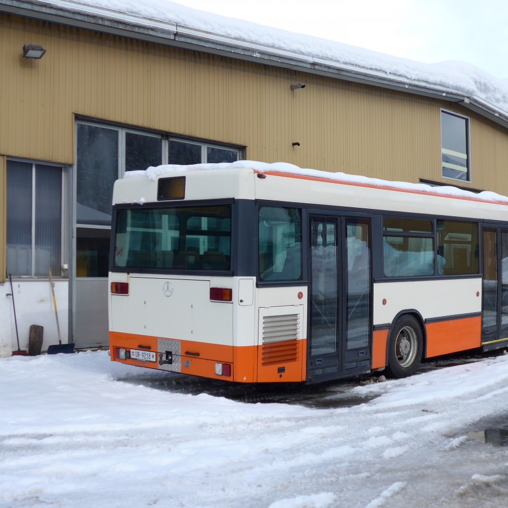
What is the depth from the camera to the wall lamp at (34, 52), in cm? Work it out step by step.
Opposite edges: (22, 48), (46, 51)
True size across the line of sight ≈ 37.7 cm
Size in the image = √((46 − 22)² + (51 − 48)²) = 24 px
Focal length ≈ 680 px
Distance from the camera = focal length × true size / size in the image = 680 × 37.7 / 24 = 1068.2 cm
